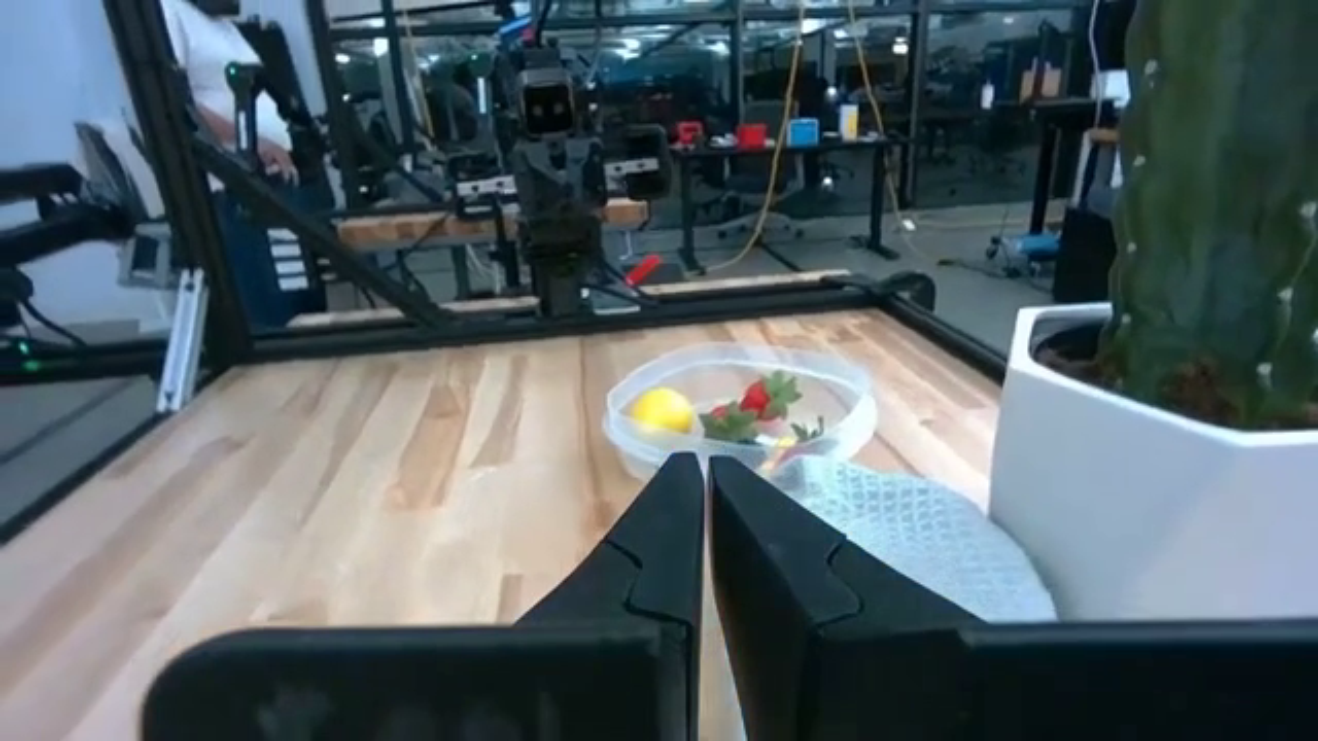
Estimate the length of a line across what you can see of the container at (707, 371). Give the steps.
Real size ≈ 17.4 cm
Edges: (605, 415), (875, 401)
Size in the image = √((875 − 605)² + (415 − 401)²) = 270 px
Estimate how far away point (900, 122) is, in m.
4.439
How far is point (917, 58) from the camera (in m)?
4.303
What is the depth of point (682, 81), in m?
4.331
